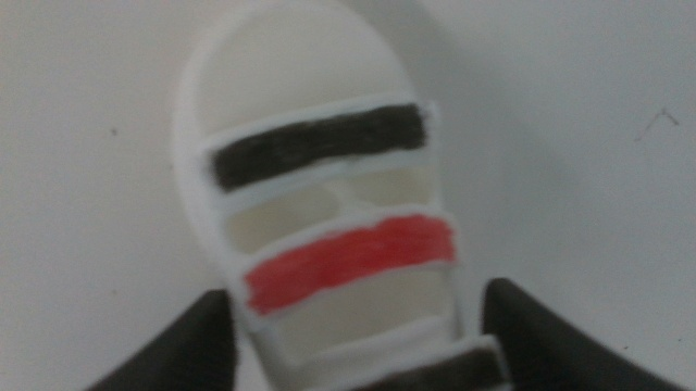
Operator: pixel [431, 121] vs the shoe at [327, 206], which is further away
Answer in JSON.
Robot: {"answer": "pixel [431, 121]"}
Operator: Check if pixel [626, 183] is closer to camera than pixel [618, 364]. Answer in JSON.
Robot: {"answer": false}
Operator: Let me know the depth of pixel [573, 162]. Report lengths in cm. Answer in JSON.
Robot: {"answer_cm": 14.3}
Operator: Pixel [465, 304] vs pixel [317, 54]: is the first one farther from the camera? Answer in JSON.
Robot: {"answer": true}
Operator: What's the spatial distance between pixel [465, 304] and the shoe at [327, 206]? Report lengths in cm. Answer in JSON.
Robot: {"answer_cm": 6.5}
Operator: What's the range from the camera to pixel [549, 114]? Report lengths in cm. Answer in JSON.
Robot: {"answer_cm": 13.8}
